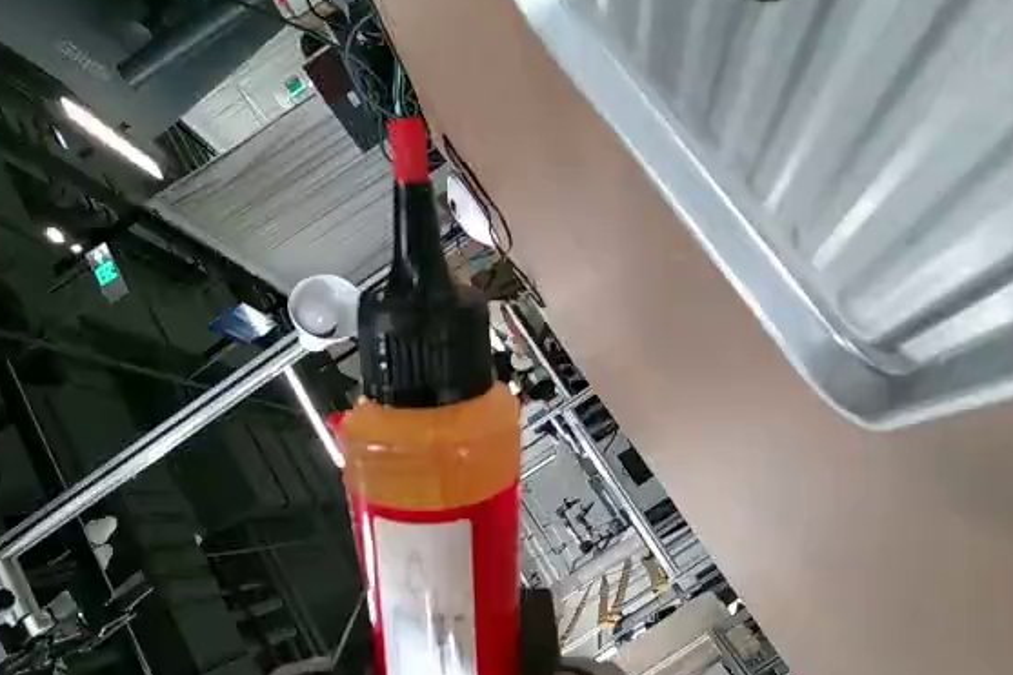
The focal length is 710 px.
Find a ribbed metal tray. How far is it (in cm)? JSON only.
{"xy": [859, 139], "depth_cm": 13.8}
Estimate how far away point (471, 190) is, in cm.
101.0
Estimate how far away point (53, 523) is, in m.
1.38
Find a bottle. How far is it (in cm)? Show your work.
Pixel: (431, 433)
Edge pixels: (346, 460), (519, 459)
Apparent size = sqrt((519 - 346)^2 + (460 - 459)^2) = 173 px
Real size ≈ 2.8 cm
Depth = focal length * real size / apparent size = 710 * 2.8 / 173 = 11.5 cm
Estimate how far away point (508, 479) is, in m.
0.11
